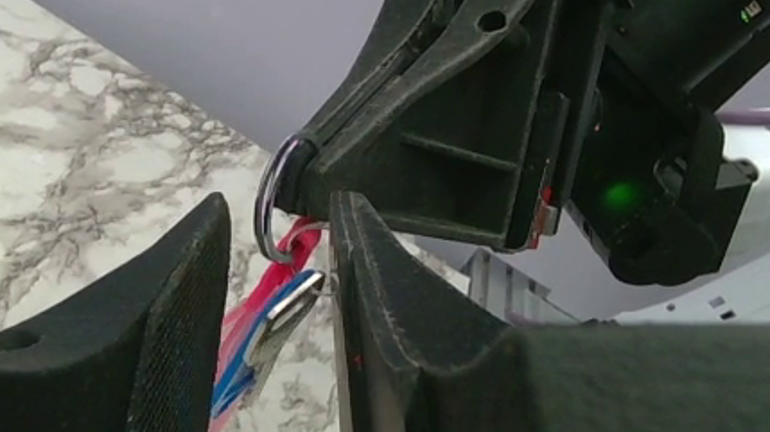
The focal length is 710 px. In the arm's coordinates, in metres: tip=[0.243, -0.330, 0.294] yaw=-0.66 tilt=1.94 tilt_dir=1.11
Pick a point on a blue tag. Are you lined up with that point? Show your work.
Blue tag: pixel (241, 370)
Spot straight below the gripper: below the image
Error right in the image ~ 0.012 m
Error up in the image ~ -0.001 m
Image right, in the arm's axes = (cos(yaw), sin(yaw)) = (cos(-0.66), sin(-0.66)) = (0.790, -0.613)
Image up, in the arm's axes = (-sin(yaw), cos(yaw)) = (0.613, 0.790)
Move = error right * image right + error up * image up = 0.012 * (0.790, -0.613) + (-0.001) * (0.613, 0.790) = (0.009, -0.008) m
New position = tip + move = (0.243, -0.330) + (0.009, -0.008) = (0.252, -0.338) m
Distance to move = sqrt(0.009**2 + (-0.008)**2) = 0.012 m
Lined up (within 0.02 m)? 0.012 < 0.02, so yes
